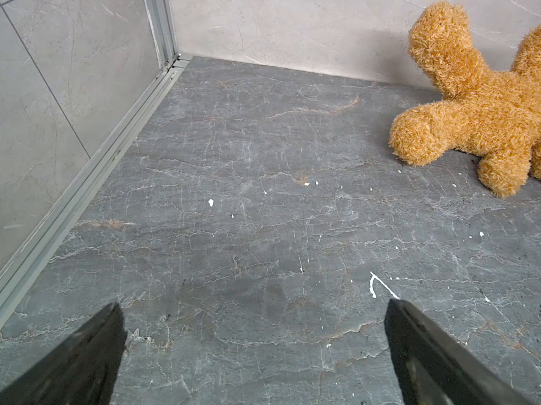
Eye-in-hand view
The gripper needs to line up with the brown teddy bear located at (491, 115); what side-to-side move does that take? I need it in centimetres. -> Should be 31.3 cm right.
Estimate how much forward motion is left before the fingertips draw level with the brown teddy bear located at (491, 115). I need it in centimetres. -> 28.8 cm along the approach axis.
